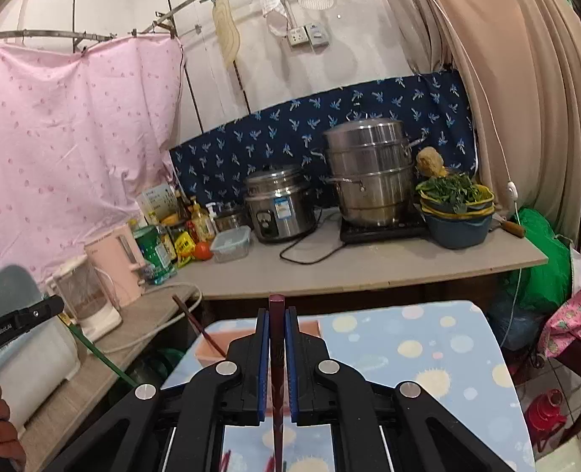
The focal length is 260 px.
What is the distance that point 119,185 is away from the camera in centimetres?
96.2

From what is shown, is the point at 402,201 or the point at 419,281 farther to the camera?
the point at 402,201

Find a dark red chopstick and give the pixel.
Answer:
(277,395)

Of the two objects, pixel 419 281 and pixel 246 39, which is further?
pixel 246 39

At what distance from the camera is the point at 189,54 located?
1.108 m

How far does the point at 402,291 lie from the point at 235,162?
92.8cm

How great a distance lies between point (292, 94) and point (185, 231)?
81.2 centimetres

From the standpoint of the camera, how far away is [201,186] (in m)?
1.321

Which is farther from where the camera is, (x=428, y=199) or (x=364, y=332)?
(x=428, y=199)

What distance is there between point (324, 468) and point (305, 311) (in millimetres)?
478

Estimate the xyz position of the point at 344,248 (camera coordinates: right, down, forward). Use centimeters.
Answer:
(17.3, 3.8, 82.8)

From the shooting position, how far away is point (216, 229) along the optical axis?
1197 millimetres

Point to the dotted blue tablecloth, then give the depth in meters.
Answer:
[423,348], 0.406 meters

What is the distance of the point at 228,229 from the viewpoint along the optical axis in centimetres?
117.2

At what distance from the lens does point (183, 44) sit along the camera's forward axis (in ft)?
3.547

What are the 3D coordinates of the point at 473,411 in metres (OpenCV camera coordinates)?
(0.278, 0.251, 0.248)

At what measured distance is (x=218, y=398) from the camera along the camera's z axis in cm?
6.1

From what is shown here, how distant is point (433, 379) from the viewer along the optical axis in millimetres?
336

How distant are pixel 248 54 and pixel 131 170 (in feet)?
2.639
